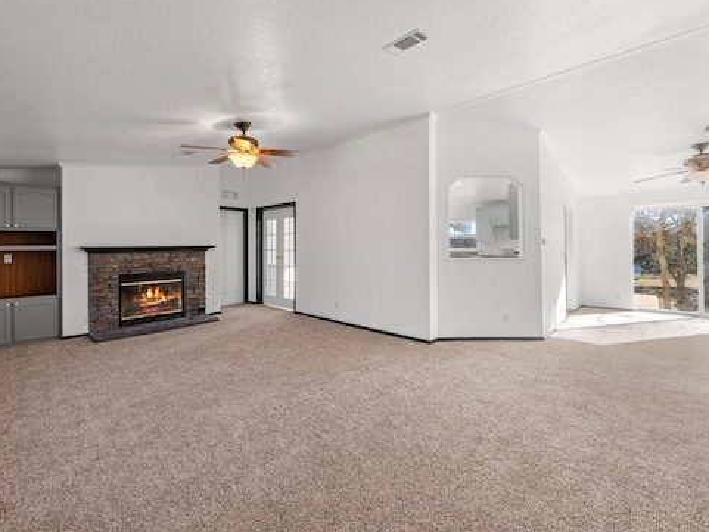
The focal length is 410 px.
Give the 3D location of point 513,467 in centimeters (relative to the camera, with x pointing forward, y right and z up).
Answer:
(236, 85, -110)

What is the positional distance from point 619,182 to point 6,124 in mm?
9633

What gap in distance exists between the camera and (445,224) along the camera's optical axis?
16.9 ft

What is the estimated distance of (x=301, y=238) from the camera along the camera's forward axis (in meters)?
6.91

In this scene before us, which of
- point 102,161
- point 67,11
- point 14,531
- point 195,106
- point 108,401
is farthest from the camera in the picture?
point 102,161

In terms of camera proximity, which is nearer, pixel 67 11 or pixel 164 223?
pixel 67 11

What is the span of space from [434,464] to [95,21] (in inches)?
129

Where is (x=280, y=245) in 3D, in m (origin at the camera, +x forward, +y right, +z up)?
(7.91, -1.47, 0.41)

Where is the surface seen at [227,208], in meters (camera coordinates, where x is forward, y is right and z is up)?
(8.12, -2.60, 1.17)

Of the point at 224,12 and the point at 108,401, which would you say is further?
the point at 108,401

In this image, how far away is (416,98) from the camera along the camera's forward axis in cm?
415

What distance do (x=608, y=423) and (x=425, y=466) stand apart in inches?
57.7

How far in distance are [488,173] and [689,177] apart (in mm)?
3171

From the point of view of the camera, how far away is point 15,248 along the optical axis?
17.4ft

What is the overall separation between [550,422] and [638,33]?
2783 millimetres

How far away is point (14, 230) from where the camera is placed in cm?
527

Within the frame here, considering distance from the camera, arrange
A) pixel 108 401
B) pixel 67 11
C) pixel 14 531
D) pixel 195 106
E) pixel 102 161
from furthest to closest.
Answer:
pixel 102 161 > pixel 195 106 > pixel 108 401 > pixel 67 11 > pixel 14 531

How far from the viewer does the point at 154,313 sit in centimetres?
626

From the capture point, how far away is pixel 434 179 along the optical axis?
16.6 feet

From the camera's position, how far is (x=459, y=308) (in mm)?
5254

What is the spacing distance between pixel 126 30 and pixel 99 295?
14.7ft

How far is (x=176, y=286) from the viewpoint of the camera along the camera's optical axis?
6.51 m

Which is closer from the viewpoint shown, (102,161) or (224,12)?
(224,12)
